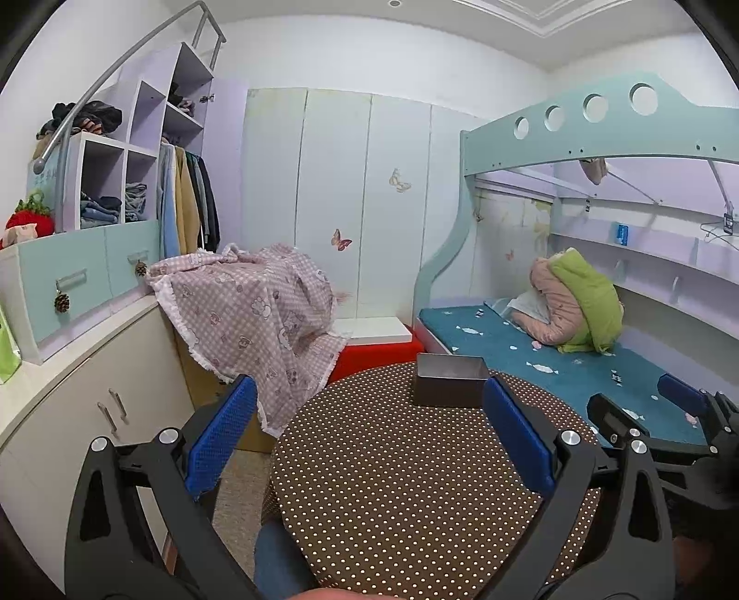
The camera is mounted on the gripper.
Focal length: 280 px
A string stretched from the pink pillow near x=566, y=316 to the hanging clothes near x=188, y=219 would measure 193.2 centimeters.
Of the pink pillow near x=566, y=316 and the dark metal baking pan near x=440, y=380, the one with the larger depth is the pink pillow.
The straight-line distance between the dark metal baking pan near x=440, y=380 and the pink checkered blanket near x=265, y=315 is 66.9 centimeters.
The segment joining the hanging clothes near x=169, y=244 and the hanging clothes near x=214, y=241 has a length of 38.1 centimeters.
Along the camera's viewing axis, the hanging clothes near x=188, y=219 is 104.6 centimeters out.
